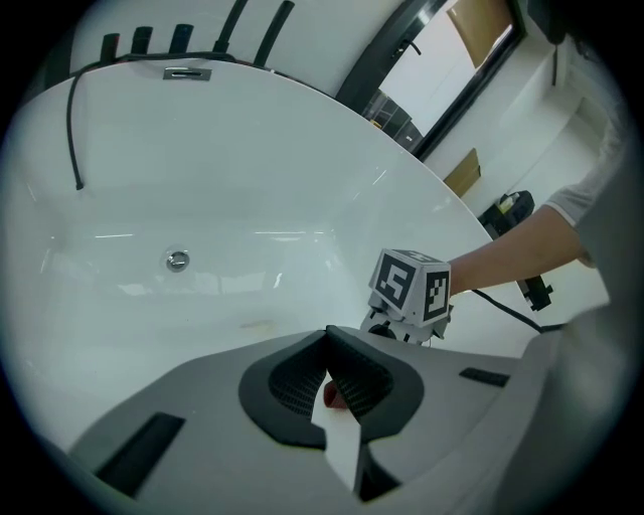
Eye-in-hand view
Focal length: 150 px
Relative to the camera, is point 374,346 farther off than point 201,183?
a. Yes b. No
b. No
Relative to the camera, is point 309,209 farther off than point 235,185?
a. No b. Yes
b. Yes
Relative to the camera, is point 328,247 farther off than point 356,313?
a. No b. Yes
b. Yes
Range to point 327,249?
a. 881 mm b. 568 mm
b. 568 mm
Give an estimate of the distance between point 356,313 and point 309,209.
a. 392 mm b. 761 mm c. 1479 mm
a. 392 mm
